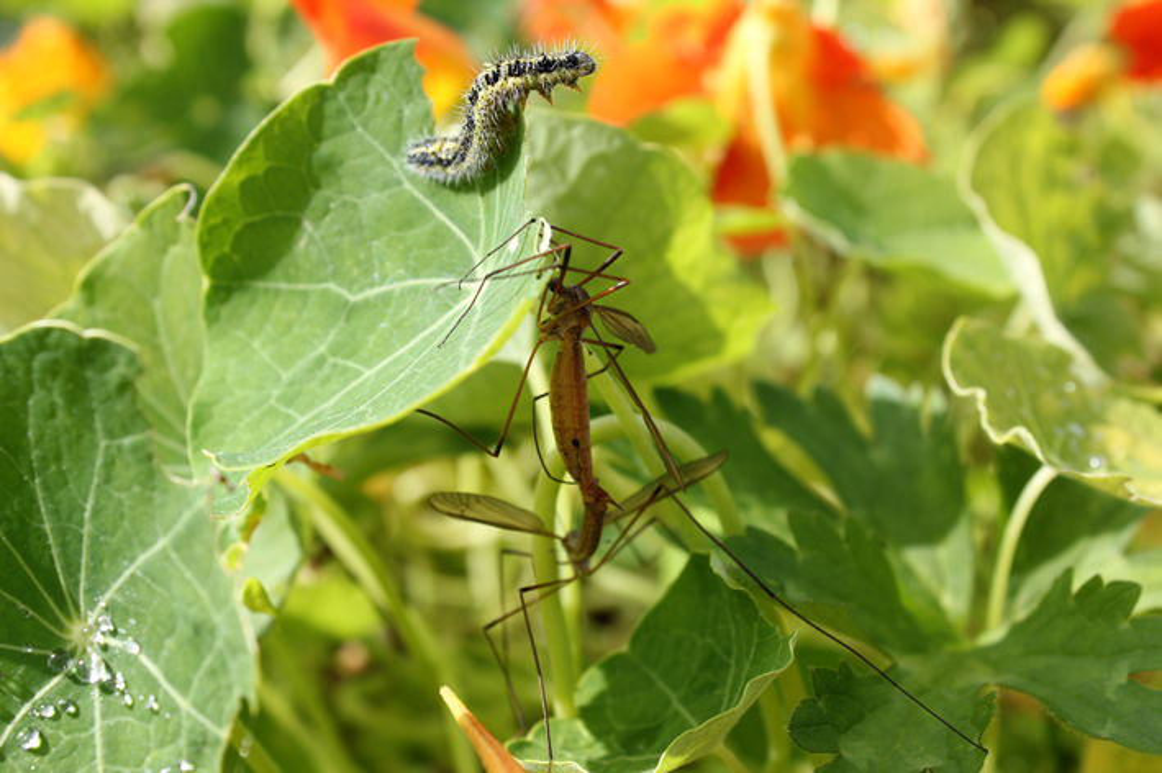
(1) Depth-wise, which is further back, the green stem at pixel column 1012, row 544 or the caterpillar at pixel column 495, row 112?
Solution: the green stem
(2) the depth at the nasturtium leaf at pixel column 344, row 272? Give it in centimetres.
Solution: 13.6 centimetres
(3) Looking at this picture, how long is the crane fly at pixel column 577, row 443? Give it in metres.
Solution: 0.072 metres
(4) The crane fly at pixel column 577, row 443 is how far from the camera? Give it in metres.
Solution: 0.126 metres
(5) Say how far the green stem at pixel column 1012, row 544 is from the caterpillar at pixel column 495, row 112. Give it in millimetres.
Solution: 83 millimetres
